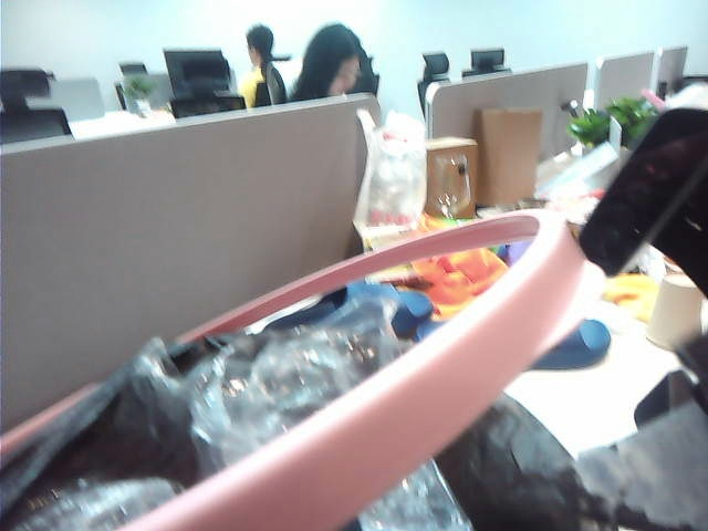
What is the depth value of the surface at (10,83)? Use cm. I'd estimate 281.3 cm.
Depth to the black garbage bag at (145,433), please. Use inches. Looks like 8.4 in.
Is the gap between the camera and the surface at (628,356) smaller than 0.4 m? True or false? false
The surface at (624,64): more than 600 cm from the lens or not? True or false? false
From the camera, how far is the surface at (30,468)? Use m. 0.195 m or so.
